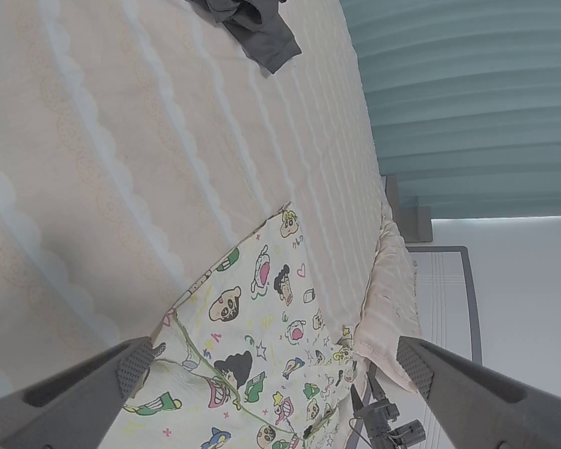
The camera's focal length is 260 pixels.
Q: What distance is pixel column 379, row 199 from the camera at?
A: 46.8 in.
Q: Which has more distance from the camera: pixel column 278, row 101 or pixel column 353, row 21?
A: Pixel column 353, row 21.
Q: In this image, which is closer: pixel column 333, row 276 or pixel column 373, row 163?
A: Pixel column 333, row 276.
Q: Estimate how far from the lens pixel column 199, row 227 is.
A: 9.4 in.
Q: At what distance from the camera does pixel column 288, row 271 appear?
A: 14.4 in.
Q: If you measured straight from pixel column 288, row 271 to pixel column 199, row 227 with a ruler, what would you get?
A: 6.6 in.
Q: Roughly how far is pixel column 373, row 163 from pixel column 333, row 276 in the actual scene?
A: 30.5 in.
